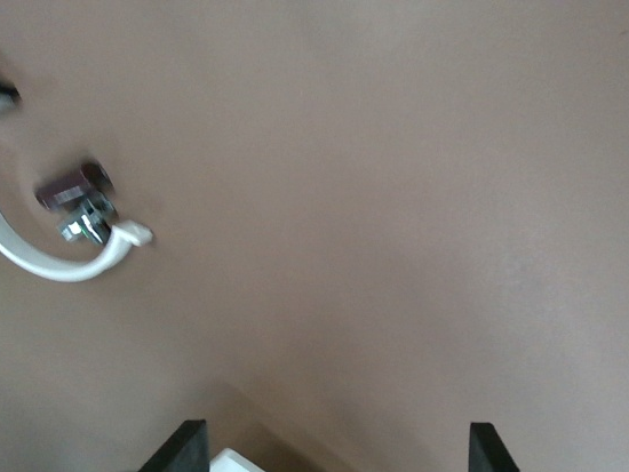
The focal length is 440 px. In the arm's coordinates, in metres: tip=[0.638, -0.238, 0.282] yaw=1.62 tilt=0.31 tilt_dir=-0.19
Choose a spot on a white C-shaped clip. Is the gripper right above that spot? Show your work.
White C-shaped clip: at (127, 233)
Spot straight below the gripper: (377, 229)
Gap right in the picture ~ -0.243 m
Gap up in the picture ~ 0.000 m
Picture right, in the arm's axes = (cos(yaw), sin(yaw)) = (cos(1.62), sin(1.62)) = (-0.049, 0.999)
Picture up, in the arm's axes = (-sin(yaw), cos(yaw)) = (-0.999, -0.049)
Move = gap right * picture right + gap up * picture up = -0.243 * (-0.049, 0.999) + 0.000 * (-0.999, -0.049) = (0.012, -0.243) m
Target = tip + move = (0.638, -0.238) + (0.012, -0.243) = (0.650, -0.481) m
Length of the move = sqrt(0.012**2 + (-0.243)**2) = 0.243 m
Lined up (within 0.02 m)? 0.243 >= 0.02, so no
